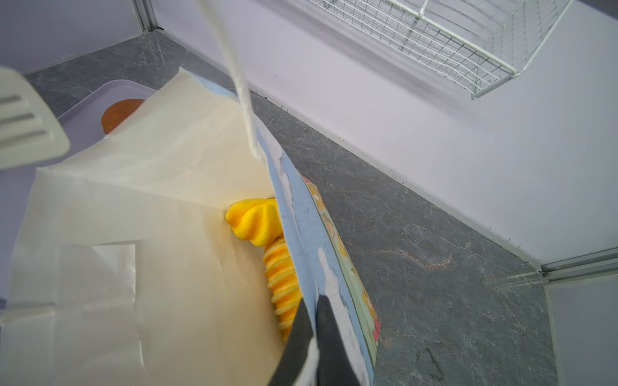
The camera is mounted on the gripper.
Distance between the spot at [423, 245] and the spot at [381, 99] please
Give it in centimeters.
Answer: Close to 29.5 cm.
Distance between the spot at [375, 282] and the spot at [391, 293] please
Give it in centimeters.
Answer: Close to 3.2 cm.
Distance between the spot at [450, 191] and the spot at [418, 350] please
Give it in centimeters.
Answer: Close to 32.5 cm.
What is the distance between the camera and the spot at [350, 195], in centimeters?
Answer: Its depth is about 46.0 cm.
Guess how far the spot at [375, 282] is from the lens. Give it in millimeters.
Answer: Its depth is about 379 mm.
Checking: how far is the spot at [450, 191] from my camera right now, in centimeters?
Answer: Looks like 50.7 cm.
